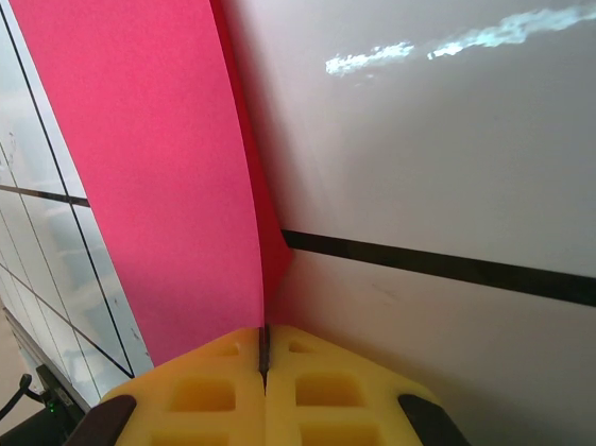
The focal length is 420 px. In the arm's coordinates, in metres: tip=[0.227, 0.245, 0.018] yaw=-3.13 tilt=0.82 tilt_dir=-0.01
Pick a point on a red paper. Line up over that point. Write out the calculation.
Red paper: pixel (115, 11)
Going straight down, the gripper lands at: (290, 331)
Error right in the picture ≈ -0.054 m
Error up in the picture ≈ 0.069 m
Picture right, in the arm's axes = (cos(yaw), sin(yaw)) = (cos(-3.13), sin(-3.13)) = (-1.000, -0.012)
Picture up, in the arm's axes = (-sin(yaw), cos(yaw)) = (0.012, -1.000)
Move = error right × picture right + error up × picture up = -0.054 × (-1.000, -0.012) + 0.069 × (0.012, -1.000) = (0.055, -0.068) m
Target = tip + move = (0.227, 0.245) + (0.055, -0.068) = (0.282, 0.177) m
Distance to move = √(0.055² + (-0.068)²) = 0.087 m
Lined up before the move (within 0.02 m)? 0.087 ≥ 0.02, so no
